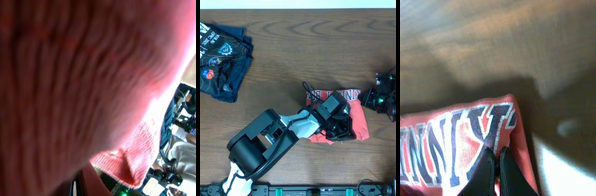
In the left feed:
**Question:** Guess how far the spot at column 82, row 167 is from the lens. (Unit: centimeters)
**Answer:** 7.3 centimeters

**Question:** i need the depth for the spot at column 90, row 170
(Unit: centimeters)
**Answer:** 7.1 centimeters

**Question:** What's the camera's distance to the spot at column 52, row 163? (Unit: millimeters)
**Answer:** 63 millimeters

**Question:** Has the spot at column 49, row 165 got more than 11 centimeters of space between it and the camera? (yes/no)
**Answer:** no

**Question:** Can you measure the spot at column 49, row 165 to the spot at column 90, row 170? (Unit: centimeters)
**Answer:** 1.7 centimeters

